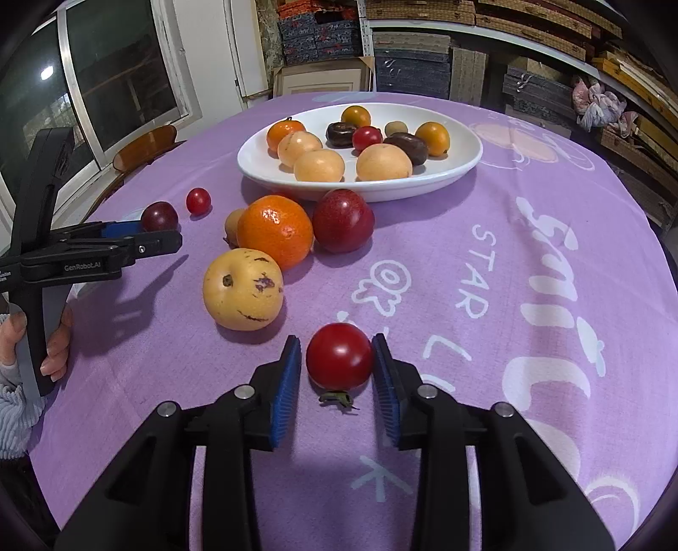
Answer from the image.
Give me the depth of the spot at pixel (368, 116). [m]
0.280 metres.
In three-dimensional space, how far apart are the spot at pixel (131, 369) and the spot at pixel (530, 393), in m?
0.248 metres.
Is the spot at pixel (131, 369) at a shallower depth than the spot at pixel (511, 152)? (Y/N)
Y.
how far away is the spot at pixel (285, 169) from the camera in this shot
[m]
0.251 metres.
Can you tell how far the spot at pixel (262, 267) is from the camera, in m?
0.123 metres.
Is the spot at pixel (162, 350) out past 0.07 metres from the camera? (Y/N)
Y.
